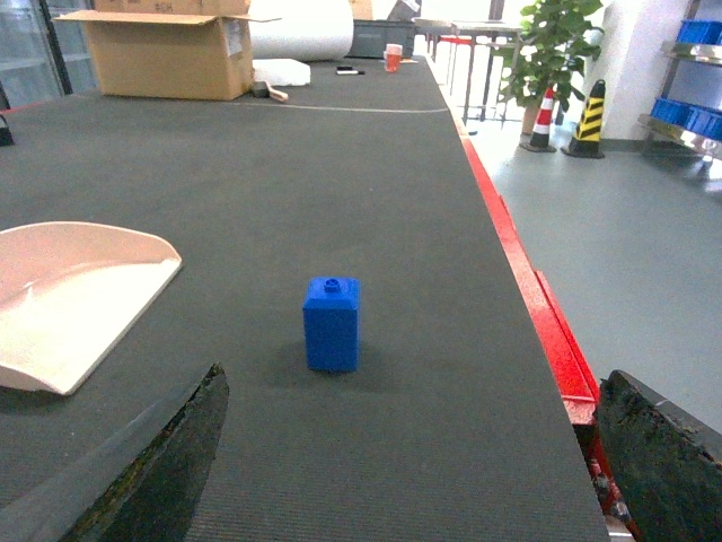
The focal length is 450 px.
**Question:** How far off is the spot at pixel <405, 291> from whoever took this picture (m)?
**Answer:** Around 0.528 m.

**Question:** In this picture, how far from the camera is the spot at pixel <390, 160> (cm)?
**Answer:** Around 97.8 cm.

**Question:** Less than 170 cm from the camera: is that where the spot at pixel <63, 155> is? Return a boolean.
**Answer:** True

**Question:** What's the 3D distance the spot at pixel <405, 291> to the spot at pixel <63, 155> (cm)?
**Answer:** Around 86.4 cm.

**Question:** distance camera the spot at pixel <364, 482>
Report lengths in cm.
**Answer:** Around 31.3 cm.

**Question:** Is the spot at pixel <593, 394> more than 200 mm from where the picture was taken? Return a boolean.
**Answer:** True

